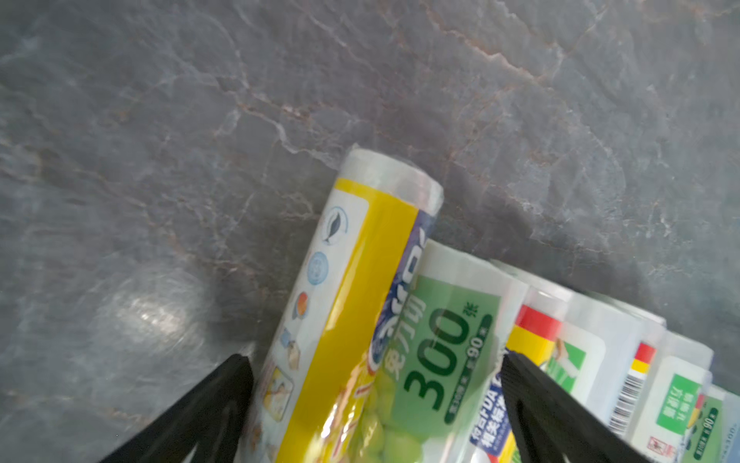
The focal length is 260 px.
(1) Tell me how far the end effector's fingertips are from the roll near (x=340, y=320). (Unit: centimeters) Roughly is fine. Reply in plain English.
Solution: From the fingertips, the distance to the roll near (x=340, y=320) comes to 3cm.
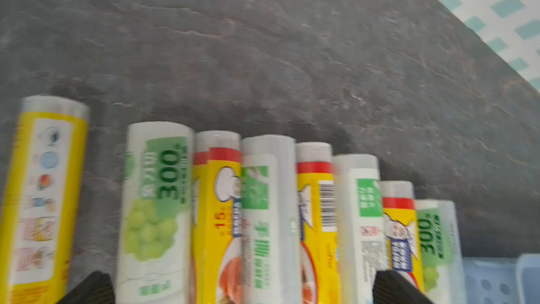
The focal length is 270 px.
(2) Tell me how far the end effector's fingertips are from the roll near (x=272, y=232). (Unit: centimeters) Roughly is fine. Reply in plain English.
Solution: From the fingertips, the distance to the roll near (x=272, y=232) comes to 12cm.
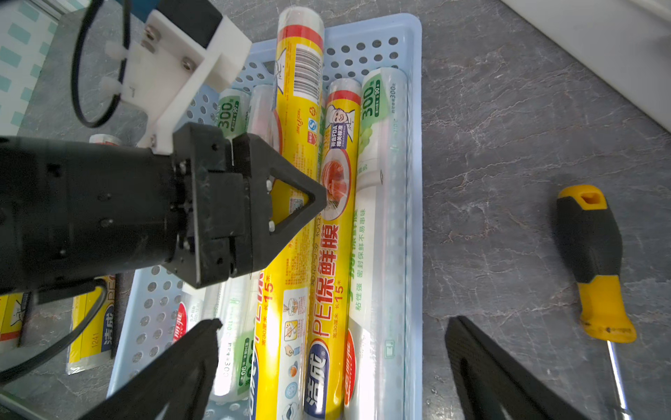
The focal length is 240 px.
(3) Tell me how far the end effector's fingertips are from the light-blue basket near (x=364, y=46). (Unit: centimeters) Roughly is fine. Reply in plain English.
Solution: From the fingertips, the distance to the light-blue basket near (x=364, y=46) comes to 23cm.
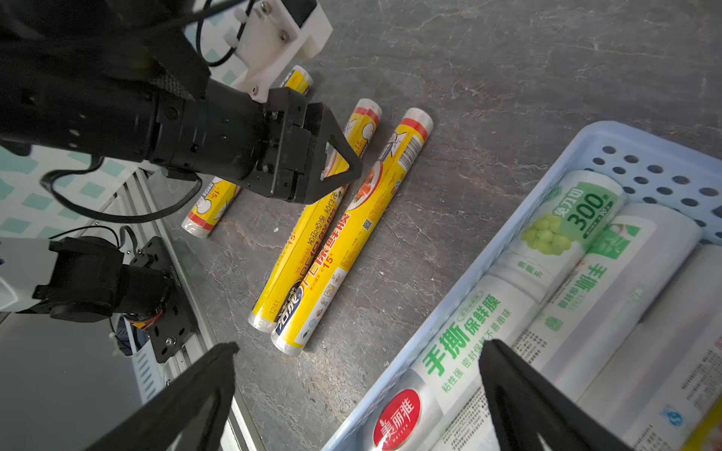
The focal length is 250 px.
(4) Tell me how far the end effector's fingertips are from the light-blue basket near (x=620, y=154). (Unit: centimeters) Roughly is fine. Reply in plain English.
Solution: From the fingertips, the distance to the light-blue basket near (x=620, y=154) comes to 25cm.
